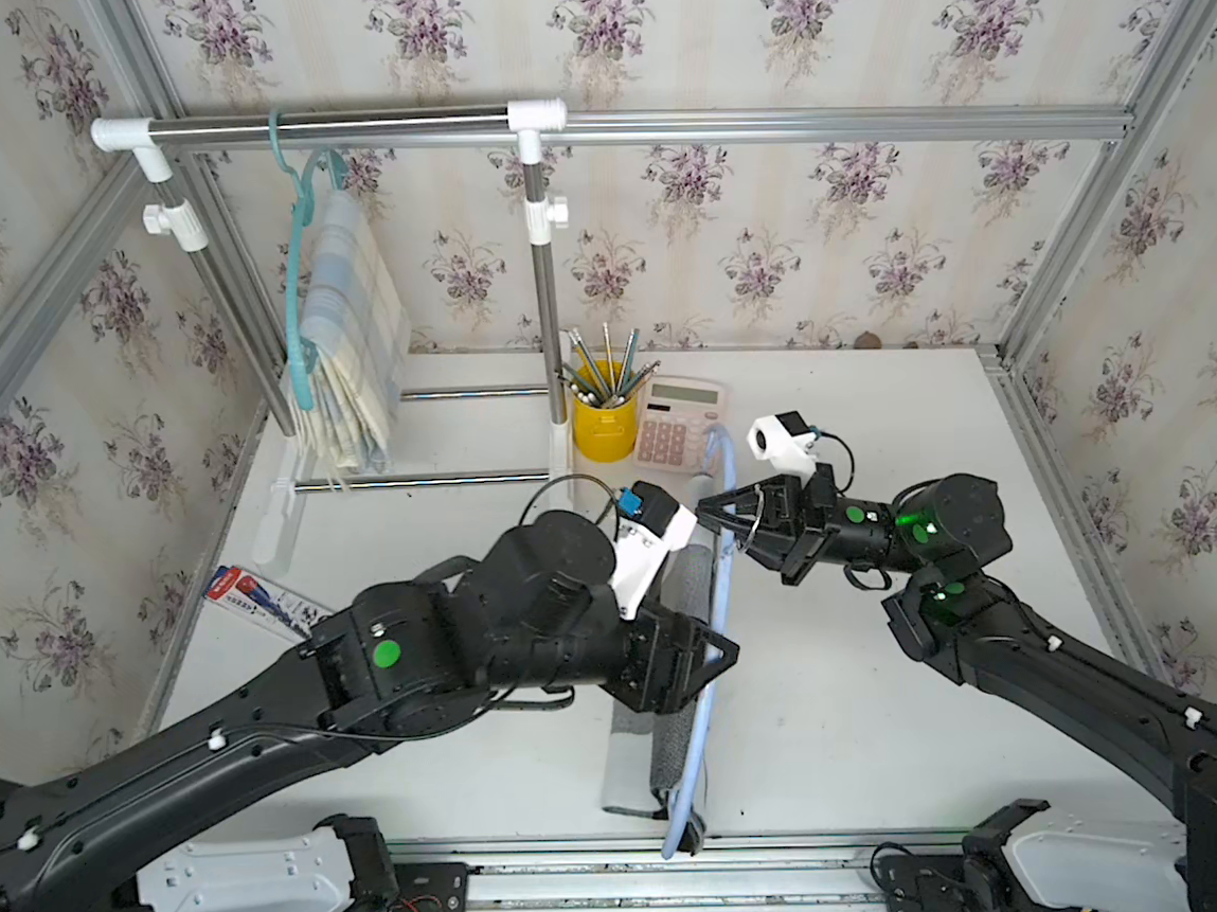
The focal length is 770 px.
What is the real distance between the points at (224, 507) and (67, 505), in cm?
28.1
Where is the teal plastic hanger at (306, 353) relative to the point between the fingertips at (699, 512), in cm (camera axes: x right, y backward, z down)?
-37.9, -13.6, -14.4
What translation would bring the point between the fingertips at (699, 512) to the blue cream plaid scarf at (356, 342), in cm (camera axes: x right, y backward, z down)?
-35.5, -21.0, -16.2
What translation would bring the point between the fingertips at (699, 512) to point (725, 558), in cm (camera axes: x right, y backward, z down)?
1.8, 2.3, 3.4
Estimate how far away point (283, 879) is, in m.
0.57
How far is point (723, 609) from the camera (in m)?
0.60
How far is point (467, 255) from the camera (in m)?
1.15
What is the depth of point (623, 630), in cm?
52.7
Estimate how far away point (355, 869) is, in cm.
63.4
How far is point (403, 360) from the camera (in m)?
1.02
